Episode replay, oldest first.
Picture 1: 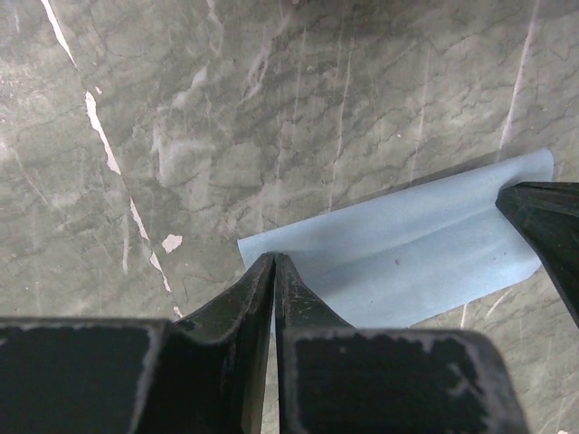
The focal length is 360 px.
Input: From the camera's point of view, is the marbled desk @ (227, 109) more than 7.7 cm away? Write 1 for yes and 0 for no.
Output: 1
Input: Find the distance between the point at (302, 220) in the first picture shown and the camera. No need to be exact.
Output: 15 cm
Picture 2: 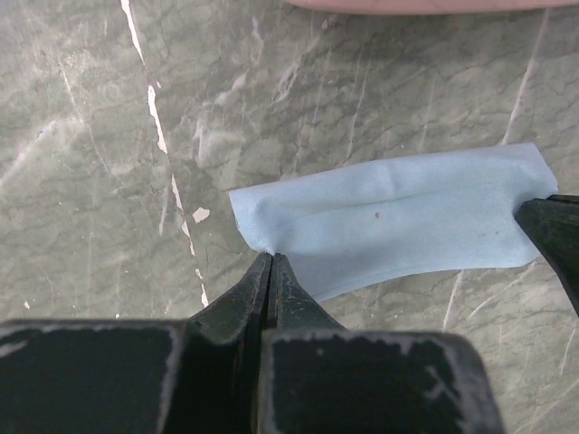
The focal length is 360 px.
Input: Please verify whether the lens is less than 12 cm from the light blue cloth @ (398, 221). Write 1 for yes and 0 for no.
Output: 0
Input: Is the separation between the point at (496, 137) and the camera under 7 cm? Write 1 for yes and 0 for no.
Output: 0
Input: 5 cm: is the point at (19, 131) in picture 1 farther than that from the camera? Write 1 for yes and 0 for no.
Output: 1
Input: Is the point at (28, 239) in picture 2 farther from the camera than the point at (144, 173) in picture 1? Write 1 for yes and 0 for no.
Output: 1
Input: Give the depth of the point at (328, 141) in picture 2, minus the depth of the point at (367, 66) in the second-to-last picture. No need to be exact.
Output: 3 cm
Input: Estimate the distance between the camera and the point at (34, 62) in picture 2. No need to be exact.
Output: 16 cm
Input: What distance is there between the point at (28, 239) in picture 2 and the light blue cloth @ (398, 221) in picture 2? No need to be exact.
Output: 18 cm
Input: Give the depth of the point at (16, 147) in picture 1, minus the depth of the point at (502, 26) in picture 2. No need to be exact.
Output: -3 cm
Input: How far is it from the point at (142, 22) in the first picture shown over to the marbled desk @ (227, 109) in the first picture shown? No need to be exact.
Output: 4 cm
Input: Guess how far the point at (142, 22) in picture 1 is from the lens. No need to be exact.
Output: 13 cm
